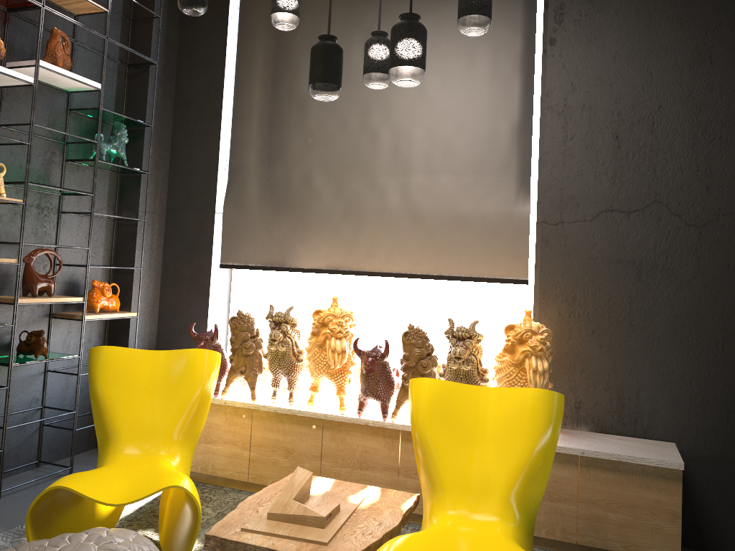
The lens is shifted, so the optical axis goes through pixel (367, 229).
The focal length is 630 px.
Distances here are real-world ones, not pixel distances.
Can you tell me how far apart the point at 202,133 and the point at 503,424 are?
3186mm

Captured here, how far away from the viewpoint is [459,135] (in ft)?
13.3

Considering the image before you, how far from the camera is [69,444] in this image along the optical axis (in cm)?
421

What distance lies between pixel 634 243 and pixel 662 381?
739 millimetres

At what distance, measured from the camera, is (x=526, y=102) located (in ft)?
12.9

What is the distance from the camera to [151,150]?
4.63 meters

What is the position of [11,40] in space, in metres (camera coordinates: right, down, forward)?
(-2.09, -1.11, 3.73)

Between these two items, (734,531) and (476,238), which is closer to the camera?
(734,531)

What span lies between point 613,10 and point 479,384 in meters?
2.22

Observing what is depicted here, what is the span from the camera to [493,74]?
4017 millimetres

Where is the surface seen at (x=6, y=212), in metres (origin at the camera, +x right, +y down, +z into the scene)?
(-2.12, -0.10, 3.72)

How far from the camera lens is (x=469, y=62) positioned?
13.4 feet

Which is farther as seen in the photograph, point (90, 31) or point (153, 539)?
point (90, 31)

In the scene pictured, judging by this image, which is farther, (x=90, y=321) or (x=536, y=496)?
(x=90, y=321)

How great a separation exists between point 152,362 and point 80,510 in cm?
72

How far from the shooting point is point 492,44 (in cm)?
403

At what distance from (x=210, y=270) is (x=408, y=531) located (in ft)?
7.51

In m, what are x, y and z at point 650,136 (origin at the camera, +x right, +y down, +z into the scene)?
(1.54, -0.51, 3.46)

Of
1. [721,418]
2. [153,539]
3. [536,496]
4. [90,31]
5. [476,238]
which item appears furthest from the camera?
[90,31]

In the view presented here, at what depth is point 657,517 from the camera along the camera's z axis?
295 cm

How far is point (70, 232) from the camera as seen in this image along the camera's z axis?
4175 millimetres

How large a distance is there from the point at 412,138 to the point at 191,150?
5.65ft

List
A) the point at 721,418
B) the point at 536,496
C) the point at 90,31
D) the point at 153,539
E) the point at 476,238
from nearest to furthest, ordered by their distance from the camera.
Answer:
the point at 536,496
the point at 153,539
the point at 721,418
the point at 476,238
the point at 90,31
